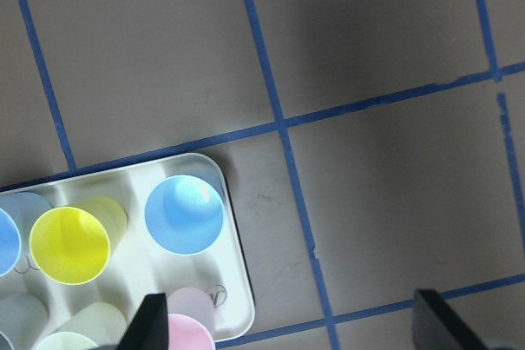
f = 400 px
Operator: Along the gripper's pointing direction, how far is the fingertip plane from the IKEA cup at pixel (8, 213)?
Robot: Close to 0.215 m.
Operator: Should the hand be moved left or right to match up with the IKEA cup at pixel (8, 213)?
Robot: Left!
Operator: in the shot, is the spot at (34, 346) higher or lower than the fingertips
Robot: The spot at (34, 346) is lower in the shot.
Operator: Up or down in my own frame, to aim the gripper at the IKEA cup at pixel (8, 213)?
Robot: It's down in the gripper's frame.
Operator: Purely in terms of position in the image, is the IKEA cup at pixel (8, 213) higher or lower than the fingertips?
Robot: The IKEA cup at pixel (8, 213) is higher in the image.
